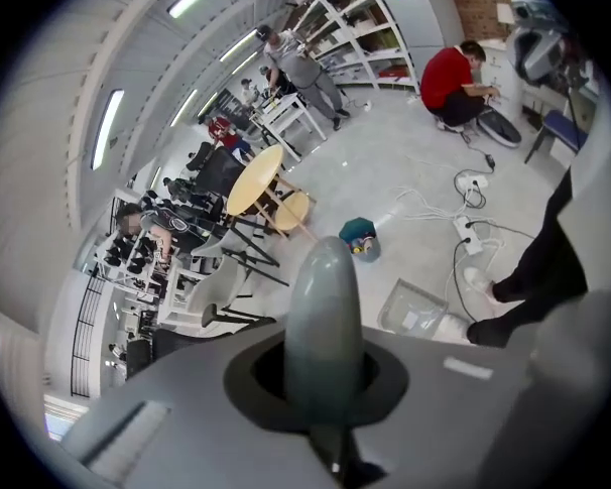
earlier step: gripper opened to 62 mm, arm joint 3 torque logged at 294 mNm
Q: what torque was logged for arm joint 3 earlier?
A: the torque logged for arm joint 3 was 294 mNm.
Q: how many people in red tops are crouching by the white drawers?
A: there's one person crouching there.
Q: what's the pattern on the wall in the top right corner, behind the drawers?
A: brick
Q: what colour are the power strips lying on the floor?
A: white
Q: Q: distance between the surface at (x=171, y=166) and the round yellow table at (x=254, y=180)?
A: Roughly 601 cm.
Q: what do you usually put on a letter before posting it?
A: a stamp
